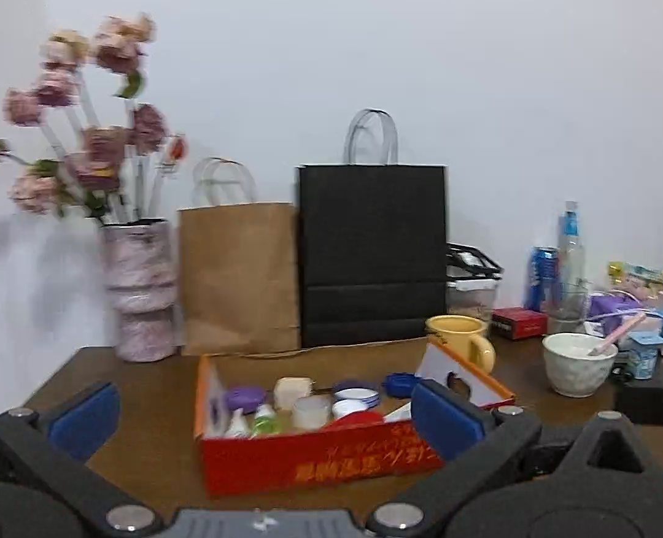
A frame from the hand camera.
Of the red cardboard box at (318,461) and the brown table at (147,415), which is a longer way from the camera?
The brown table
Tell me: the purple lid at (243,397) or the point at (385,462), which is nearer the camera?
The point at (385,462)
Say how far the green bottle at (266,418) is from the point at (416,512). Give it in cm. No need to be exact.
Approximately 46 centimeters
